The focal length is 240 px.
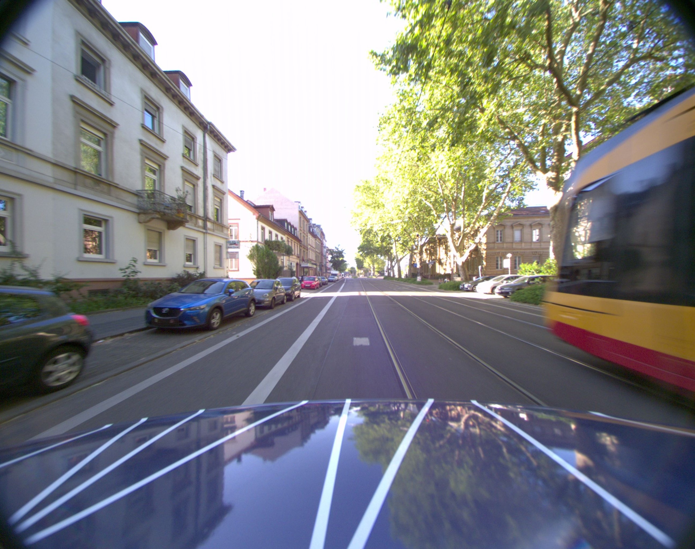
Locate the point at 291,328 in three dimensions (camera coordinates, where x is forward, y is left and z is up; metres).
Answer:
(7.96, 1.89, -1.68)

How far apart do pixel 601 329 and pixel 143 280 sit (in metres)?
16.3

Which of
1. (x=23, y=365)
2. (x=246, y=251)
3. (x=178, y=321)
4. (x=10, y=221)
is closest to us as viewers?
(x=23, y=365)

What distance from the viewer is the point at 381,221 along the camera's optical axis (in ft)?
125

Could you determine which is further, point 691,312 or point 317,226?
point 317,226

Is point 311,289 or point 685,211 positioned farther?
point 311,289

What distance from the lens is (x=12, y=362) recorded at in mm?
2905

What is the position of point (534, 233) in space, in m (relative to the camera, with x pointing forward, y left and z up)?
(37.67, -28.64, 6.81)

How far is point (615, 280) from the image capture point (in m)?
3.15

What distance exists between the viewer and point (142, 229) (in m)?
12.1

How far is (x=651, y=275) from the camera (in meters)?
2.96

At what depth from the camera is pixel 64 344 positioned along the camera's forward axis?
345cm

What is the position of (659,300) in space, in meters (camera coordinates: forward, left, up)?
(2.64, -3.37, -0.26)

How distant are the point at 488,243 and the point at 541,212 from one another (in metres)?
9.49

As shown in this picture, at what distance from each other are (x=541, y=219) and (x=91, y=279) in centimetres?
4945

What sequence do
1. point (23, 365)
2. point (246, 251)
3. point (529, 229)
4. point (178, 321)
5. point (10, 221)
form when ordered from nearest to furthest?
point (23, 365) < point (178, 321) < point (10, 221) < point (246, 251) < point (529, 229)

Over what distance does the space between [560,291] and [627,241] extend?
11.8 meters

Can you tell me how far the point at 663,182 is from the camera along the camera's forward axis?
2720 mm

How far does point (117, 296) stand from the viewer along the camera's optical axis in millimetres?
10483

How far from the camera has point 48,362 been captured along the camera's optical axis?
3292 millimetres

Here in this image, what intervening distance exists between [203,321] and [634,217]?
28.2 ft

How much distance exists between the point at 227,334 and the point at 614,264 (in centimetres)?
870

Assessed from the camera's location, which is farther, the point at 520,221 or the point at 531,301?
the point at 520,221
